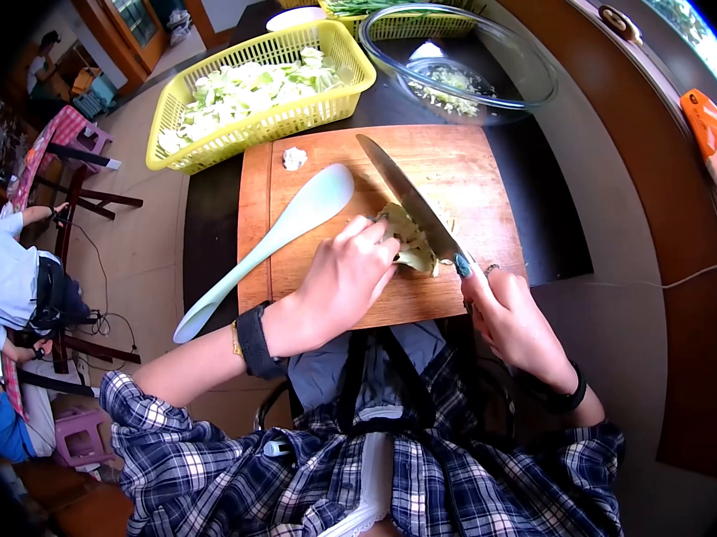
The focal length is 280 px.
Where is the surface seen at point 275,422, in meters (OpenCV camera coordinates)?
(-0.301, 0.542, 0.835)

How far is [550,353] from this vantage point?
0.17m

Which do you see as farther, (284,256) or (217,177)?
(217,177)

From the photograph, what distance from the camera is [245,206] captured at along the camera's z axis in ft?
1.06

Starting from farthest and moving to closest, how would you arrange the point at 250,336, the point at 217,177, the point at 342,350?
the point at 342,350, the point at 217,177, the point at 250,336

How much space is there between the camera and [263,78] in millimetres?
340

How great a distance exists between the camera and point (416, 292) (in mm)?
292

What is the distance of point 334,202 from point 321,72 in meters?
0.22

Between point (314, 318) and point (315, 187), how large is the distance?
0.17m

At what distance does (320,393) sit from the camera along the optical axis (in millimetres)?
527

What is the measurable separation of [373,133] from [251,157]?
0.17 meters

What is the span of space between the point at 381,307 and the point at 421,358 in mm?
300

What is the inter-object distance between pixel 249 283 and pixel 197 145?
194 millimetres

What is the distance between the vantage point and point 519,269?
29.4 centimetres

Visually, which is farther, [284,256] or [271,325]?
[284,256]

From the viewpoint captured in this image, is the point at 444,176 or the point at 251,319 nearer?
the point at 251,319

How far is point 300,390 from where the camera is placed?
546 mm

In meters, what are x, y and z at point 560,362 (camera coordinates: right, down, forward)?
(0.171, 0.078, 0.176)

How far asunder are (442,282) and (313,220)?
16.1 centimetres

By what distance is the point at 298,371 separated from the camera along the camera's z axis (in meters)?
0.55

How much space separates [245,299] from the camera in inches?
11.68

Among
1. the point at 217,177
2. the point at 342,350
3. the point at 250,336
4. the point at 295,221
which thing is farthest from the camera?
the point at 342,350

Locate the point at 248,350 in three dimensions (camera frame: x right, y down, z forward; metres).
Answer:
(-0.088, 0.065, 0.200)
